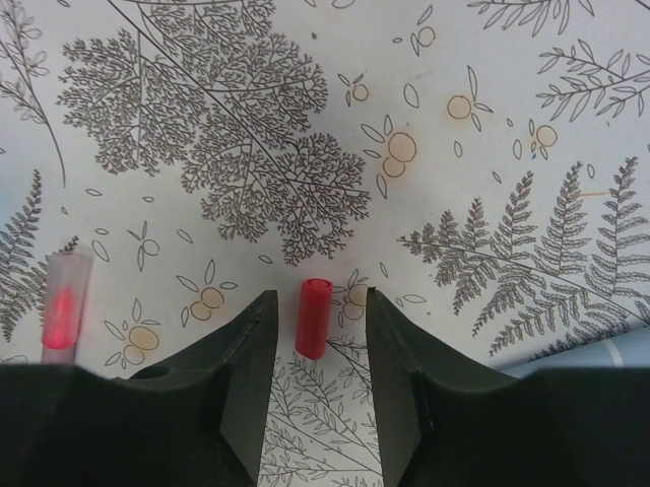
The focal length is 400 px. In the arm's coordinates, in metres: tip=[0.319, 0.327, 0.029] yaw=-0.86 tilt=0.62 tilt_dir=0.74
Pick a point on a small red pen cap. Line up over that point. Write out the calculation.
Small red pen cap: pixel (317, 289)
Going straight down, the gripper lands at: (322, 291)
Offset right in the picture ~ -0.002 m
Offset up in the picture ~ 0.001 m
Picture right, in the arm's axes = (cos(yaw), sin(yaw)) = (cos(-0.86), sin(-0.86)) = (0.652, -0.758)
Picture up, in the arm's axes = (-sin(yaw), cos(yaw)) = (0.758, 0.652)
Move = offset right * picture right + offset up * picture up = -0.002 * (0.652, -0.758) + 0.001 * (0.758, 0.652) = (-0.001, 0.002) m
Goal = tip + move = (0.319, 0.327) + (-0.001, 0.002) = (0.318, 0.329) m
Distance to move = sqrt((-0.001)**2 + 0.002**2) = 0.002 m
Lined up already (within 0.02 m)? 0.002 < 0.02, so yes
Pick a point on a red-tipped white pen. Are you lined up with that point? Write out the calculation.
Red-tipped white pen: pixel (68, 268)
Going straight down, the gripper lands at: (322, 291)
Offset right in the picture ~ -0.099 m
Offset up in the picture ~ 0.010 m
Picture right, in the arm's axes = (cos(yaw), sin(yaw)) = (cos(-0.86), sin(-0.86)) = (0.652, -0.758)
Picture up, in the arm's axes = (-sin(yaw), cos(yaw)) = (0.758, 0.652)
Move = offset right * picture right + offset up * picture up = -0.099 * (0.652, -0.758) + 0.010 * (0.758, 0.652) = (-0.057, 0.082) m
Goal = tip + move = (0.319, 0.327) + (-0.057, 0.082) = (0.262, 0.409) m
Distance to move = sqrt((-0.057)**2 + 0.082**2) = 0.100 m
Lined up (within 0.02 m)? 0.100 >= 0.02, so no
